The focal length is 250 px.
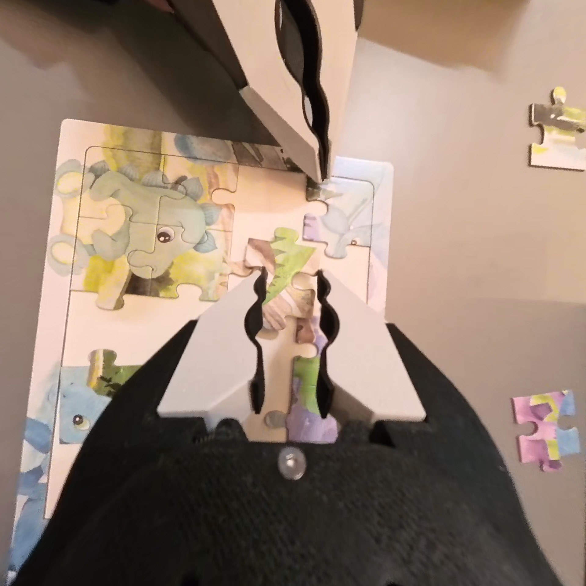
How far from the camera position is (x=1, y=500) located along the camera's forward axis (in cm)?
14.3

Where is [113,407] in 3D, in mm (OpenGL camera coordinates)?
(-46, -30, -64)

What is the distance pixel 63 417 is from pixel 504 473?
0.209 m

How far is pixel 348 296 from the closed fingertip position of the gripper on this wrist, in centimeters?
5.3

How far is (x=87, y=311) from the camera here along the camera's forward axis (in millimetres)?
151

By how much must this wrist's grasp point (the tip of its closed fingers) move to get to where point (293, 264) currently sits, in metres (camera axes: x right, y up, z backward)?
(0.000, 0.004, -0.011)

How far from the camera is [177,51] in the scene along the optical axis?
6.36 inches

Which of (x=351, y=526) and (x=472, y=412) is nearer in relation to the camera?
(x=351, y=526)

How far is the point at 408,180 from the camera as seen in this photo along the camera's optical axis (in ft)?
0.571

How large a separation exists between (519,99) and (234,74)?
0.216m

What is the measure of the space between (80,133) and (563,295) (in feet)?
1.147

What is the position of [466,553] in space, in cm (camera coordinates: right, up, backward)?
(2.8, -4.2, -3.9)

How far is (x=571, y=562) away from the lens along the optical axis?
0.571 feet

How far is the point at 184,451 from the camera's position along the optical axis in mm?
52

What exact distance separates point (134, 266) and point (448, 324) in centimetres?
21.3

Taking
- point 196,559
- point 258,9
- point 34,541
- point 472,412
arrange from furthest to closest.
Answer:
1. point 34,541
2. point 258,9
3. point 472,412
4. point 196,559

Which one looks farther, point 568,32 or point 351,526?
point 568,32

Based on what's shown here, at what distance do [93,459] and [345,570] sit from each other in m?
0.054

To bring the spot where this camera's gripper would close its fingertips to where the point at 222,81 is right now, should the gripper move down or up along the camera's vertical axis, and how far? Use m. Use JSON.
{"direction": "up", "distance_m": 0.127}

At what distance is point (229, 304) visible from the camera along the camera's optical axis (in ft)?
0.335

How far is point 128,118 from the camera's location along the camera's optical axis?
6.20 inches

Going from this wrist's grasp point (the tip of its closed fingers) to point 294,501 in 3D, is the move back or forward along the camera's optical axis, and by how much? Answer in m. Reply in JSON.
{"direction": "back", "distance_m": 0.108}

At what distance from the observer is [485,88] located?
18.2 cm

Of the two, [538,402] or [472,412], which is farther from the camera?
[538,402]

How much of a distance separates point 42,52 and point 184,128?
9.6 centimetres

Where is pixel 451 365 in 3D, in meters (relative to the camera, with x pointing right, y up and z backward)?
(0.111, -0.051, -0.172)

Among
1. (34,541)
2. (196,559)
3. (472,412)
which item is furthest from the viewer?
(34,541)
